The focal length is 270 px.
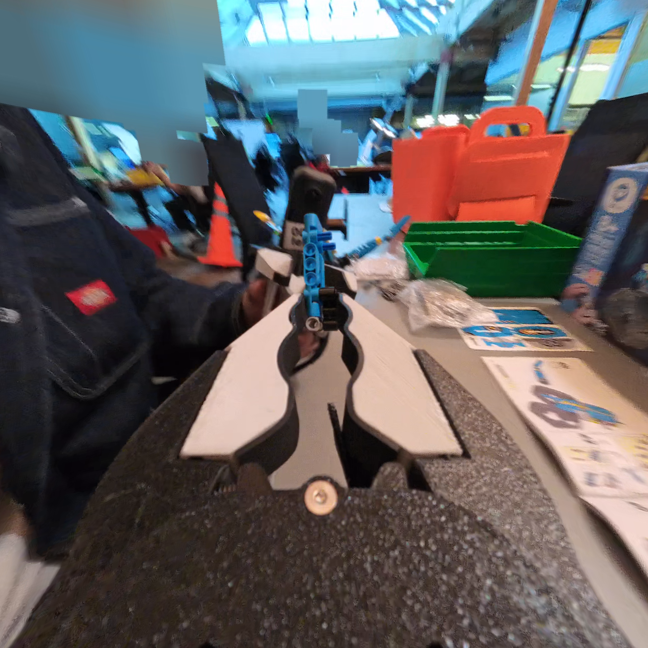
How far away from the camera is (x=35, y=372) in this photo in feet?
0.677

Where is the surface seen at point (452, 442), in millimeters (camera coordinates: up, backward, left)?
(-29, -65, -31)

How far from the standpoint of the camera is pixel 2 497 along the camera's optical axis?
0.190 metres

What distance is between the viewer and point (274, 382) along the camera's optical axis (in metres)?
0.082

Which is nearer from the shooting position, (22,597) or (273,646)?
(273,646)

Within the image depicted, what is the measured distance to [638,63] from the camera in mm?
3771

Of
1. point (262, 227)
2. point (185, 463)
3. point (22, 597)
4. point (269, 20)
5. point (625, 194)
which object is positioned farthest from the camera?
point (269, 20)

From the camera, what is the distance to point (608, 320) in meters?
0.404

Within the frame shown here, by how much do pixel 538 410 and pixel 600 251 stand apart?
0.292 meters

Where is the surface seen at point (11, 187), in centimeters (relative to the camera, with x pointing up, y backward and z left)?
(11.5, -22.9, 26.3)

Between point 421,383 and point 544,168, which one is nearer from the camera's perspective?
point 421,383

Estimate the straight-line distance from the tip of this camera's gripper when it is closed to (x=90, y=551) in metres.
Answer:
0.125

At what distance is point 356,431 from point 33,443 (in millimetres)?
258

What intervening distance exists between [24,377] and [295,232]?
9.91 inches

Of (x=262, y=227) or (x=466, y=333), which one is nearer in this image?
(x=466, y=333)

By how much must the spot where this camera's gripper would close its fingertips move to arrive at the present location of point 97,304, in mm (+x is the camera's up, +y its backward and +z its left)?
(4, -116, 222)

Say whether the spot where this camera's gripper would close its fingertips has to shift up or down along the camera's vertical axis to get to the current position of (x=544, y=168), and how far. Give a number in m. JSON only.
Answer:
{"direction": "up", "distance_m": 0.337}

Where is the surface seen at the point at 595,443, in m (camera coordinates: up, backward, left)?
(-0.113, -0.257, -0.256)

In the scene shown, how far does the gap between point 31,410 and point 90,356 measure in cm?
6.4

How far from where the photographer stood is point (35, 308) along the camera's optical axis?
21.8 cm

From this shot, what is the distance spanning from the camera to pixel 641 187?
0.345 m

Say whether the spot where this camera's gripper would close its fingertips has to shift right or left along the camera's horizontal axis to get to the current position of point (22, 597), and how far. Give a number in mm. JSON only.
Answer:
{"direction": "left", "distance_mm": 222}

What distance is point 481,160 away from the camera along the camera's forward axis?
23.17 inches

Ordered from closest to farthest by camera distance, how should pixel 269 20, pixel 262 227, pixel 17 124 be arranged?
pixel 17 124 → pixel 262 227 → pixel 269 20

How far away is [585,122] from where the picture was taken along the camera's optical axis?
1.104 meters

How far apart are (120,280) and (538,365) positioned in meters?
0.535
